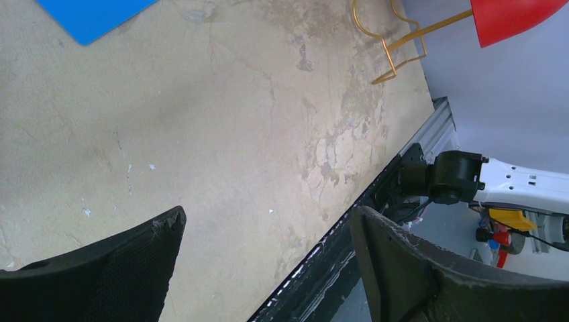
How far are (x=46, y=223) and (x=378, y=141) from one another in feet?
1.66

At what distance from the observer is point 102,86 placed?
0.915 ft

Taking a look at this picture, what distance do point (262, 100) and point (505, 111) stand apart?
60.1cm

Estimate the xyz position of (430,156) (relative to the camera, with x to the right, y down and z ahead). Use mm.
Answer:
(333, -17, 675)

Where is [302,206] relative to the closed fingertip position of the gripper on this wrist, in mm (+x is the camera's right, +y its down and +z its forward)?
(28, 40, 287)

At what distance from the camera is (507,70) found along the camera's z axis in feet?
2.01

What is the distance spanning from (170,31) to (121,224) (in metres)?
0.21

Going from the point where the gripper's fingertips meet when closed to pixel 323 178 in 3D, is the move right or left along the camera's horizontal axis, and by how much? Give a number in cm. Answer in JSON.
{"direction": "right", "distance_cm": 6.3}

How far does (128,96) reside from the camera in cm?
29.3

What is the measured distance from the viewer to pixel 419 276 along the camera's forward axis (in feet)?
0.28

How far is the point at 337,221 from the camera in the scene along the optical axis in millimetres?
484

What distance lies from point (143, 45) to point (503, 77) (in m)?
0.71

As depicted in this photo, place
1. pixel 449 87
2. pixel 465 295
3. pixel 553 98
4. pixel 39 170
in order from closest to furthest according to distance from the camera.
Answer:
pixel 465 295, pixel 39 170, pixel 553 98, pixel 449 87

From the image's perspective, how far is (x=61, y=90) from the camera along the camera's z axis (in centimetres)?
25.9

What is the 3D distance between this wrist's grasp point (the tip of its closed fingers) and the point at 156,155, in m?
0.21

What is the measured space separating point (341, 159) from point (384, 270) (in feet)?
1.27

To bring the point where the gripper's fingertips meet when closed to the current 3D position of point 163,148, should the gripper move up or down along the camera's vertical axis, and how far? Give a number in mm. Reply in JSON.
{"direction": "up", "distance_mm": 41}

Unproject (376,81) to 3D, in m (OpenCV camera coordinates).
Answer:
(0.167, -0.156, 0.547)

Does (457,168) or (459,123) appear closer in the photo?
(457,168)

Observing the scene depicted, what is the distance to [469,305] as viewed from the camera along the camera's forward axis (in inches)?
2.43

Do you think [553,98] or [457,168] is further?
[553,98]

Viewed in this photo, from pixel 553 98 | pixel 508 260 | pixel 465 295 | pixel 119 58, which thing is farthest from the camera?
pixel 508 260

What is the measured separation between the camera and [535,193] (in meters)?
0.42

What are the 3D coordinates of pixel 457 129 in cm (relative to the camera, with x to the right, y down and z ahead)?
(44.9, -9.0, 76.3)

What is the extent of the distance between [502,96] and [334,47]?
0.44 m

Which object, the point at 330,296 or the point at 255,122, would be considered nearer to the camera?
the point at 255,122

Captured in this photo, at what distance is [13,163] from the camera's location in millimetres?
239
